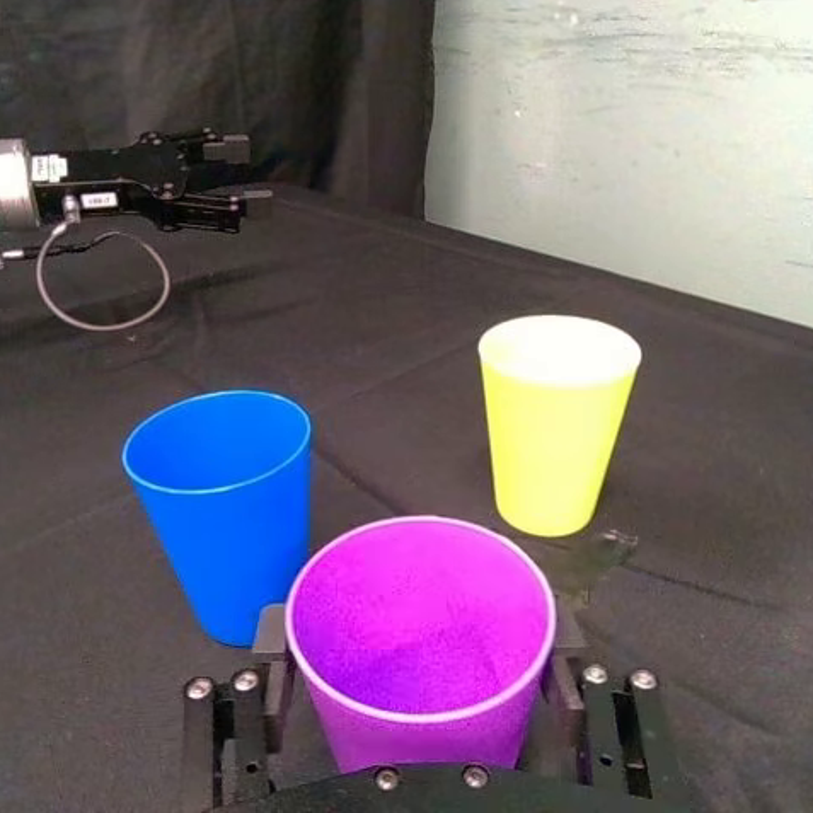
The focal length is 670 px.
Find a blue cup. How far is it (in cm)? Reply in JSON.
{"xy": [215, 464], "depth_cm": 26.5}
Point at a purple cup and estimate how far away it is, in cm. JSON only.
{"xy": [420, 617], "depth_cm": 19.0}
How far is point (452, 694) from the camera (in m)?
0.197
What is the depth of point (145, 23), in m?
0.762
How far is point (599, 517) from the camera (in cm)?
30.4
